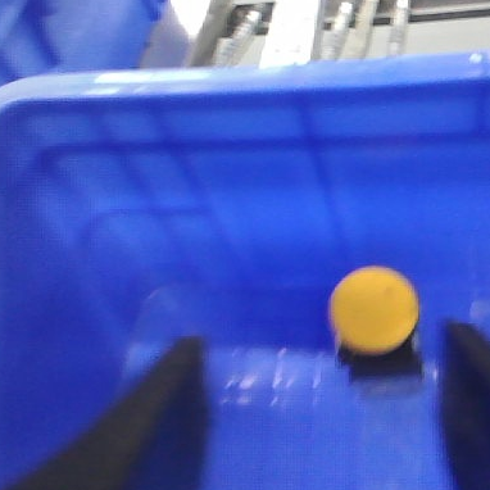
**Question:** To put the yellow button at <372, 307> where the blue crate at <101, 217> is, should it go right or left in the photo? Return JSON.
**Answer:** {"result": "left"}

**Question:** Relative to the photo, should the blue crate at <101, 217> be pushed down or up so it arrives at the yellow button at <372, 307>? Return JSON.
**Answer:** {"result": "down"}

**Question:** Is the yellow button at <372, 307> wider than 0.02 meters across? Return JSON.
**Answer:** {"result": true}

